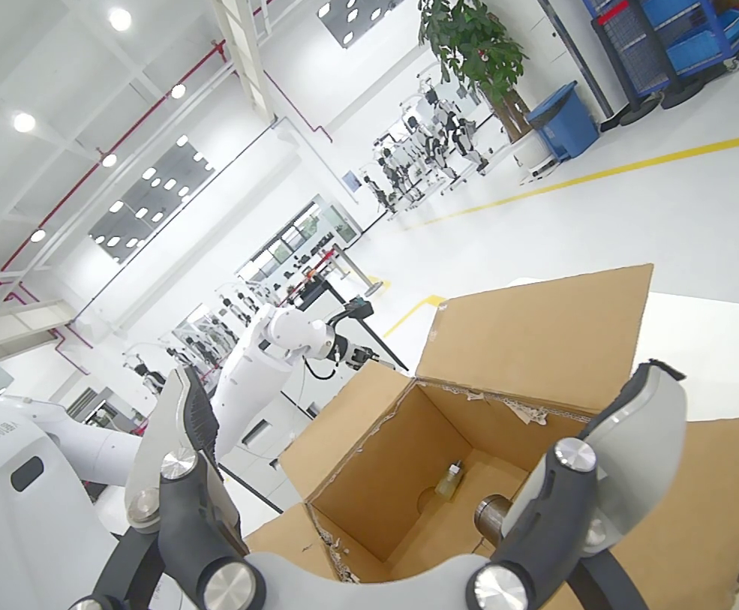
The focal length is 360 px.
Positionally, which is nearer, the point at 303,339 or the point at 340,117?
the point at 303,339

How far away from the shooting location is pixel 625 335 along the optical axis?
26.1 cm

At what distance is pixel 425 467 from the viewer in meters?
0.515

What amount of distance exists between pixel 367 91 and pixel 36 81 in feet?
13.904

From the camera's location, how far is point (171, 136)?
5704 millimetres

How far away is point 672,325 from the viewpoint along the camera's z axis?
0.470m

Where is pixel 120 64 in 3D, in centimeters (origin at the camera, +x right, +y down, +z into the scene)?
(-304.4, -292.4, 451.7)

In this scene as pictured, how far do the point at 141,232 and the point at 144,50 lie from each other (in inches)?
99.73

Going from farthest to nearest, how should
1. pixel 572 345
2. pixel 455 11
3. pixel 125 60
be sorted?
pixel 125 60
pixel 455 11
pixel 572 345

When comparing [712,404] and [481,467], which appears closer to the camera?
[712,404]

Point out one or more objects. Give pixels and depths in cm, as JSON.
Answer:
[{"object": "small vial", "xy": [449, 482], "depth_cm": 51.1}]

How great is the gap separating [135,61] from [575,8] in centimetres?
497.2

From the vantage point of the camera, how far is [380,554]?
494 mm

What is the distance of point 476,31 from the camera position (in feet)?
8.905

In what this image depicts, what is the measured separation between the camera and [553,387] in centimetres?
29.9

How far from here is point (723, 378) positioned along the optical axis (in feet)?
1.229

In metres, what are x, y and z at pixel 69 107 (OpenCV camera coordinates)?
(-3.577, -2.341, 4.383)

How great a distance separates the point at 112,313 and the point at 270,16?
509.7 cm
